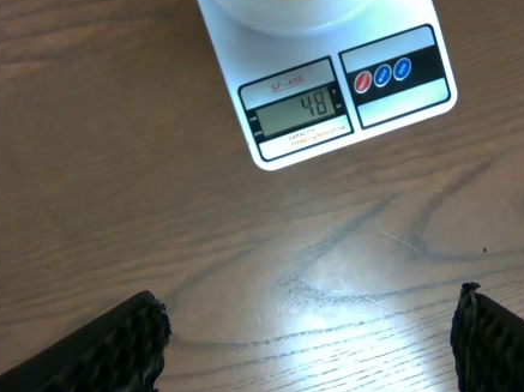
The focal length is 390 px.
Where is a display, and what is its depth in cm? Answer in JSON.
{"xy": [309, 107], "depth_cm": 27.0}
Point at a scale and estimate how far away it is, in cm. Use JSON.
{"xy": [330, 86], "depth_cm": 26.8}
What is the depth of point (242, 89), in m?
0.265
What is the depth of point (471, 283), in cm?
29.2
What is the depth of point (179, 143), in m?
0.288
